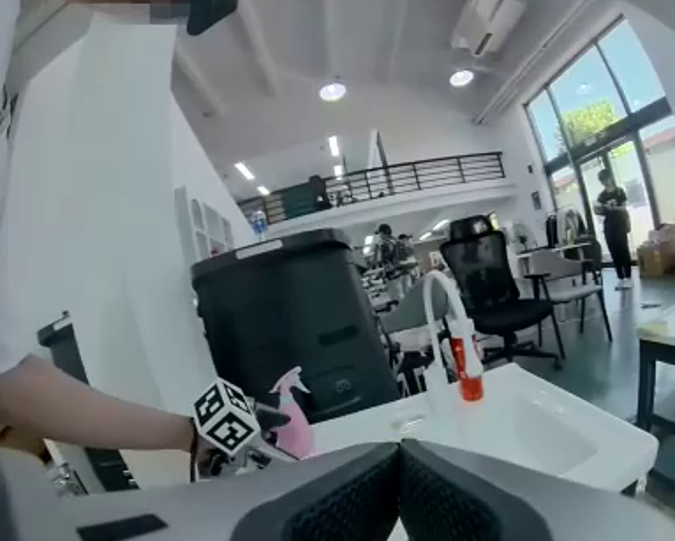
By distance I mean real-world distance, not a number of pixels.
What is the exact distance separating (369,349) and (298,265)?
33.9 cm

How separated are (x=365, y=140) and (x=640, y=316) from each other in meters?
6.222

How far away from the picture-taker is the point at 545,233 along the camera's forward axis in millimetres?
4839

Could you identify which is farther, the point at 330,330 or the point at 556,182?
the point at 556,182

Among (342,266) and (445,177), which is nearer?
(342,266)

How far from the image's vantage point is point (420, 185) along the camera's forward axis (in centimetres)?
597.0

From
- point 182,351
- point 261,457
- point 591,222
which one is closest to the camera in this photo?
point 261,457

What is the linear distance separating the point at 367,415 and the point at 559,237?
19.185 feet

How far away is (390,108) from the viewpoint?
19.261 ft

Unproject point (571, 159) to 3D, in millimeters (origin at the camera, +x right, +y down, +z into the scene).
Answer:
(4537, -2503, 3989)

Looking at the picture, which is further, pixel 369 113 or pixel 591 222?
pixel 369 113

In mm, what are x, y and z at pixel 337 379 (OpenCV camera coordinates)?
(-9, 332, 776)

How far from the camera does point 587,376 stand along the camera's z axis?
3.468 feet

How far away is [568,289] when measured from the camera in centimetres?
143.1

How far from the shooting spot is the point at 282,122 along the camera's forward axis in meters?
5.904

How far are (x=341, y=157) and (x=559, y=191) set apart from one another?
504.9 cm

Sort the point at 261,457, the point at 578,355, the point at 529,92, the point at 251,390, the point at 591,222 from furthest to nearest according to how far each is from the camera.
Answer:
the point at 529,92, the point at 591,222, the point at 578,355, the point at 251,390, the point at 261,457

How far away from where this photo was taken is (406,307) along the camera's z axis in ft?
4.713

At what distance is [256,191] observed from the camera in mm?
6465

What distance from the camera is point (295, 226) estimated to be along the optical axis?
6.075 metres

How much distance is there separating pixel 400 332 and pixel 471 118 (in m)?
6.754

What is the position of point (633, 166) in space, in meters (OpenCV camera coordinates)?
(4.711, -2.044, 2.683)

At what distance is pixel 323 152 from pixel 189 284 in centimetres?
617.6
